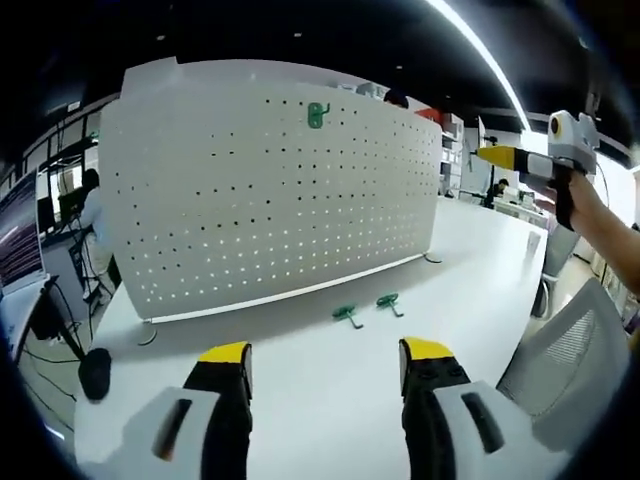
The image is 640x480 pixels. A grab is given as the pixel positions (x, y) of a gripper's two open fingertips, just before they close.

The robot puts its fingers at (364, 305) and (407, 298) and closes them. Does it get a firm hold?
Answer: Yes

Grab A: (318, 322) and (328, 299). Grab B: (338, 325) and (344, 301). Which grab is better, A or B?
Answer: B

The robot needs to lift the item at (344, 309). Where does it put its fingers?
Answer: [[341, 326], [344, 303]]

